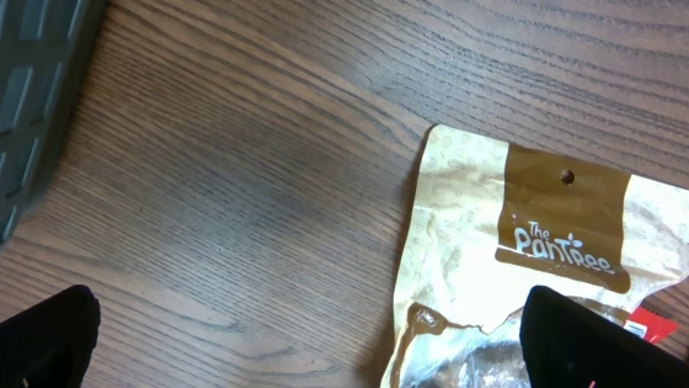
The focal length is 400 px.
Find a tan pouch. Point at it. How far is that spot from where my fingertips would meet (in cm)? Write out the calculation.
Where the fingertips would meet: at (299, 309), depth ≈ 9.5 cm
Tan pouch: at (532, 217), depth ≈ 20.6 cm
Ahead = object depth - fingertip depth = 20.6 - 9.5 = 11.1 cm
Right of the fingertips ≈ 11.9 cm
Down from the fingertips ≈ -0.8 cm
Distance = √(ahead² + right² + down²) = √(11.1² + 11.9² + (-0.8)²) = 16.3 cm
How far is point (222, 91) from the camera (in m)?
0.216
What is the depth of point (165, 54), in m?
0.212
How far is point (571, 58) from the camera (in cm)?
20.2
